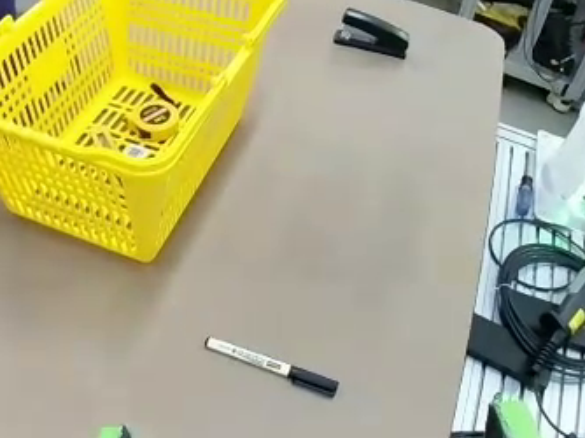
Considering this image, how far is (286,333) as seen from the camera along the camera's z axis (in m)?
0.641

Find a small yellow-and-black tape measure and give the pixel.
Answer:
(162, 120)

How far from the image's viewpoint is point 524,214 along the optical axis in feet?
3.305

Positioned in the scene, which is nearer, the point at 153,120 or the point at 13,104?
the point at 13,104

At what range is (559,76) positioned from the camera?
8.037 feet

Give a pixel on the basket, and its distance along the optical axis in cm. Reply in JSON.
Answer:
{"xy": [116, 95], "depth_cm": 83.3}

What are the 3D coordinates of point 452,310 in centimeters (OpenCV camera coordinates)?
(18.0, 10.2, 68.8)

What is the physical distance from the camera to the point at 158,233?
633 mm

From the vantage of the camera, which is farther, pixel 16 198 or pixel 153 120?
pixel 153 120

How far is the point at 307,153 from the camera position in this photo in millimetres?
817

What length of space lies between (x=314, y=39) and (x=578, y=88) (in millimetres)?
1854

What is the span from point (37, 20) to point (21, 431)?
439 millimetres

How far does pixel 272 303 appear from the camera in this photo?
0.661 metres

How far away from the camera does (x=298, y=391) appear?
60.0cm

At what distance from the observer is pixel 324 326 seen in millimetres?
653

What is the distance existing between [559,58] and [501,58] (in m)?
1.645

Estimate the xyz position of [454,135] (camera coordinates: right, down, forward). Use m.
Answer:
(0.233, -0.120, 0.888)

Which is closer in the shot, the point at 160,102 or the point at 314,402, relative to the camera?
the point at 314,402

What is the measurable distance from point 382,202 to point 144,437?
0.405 m
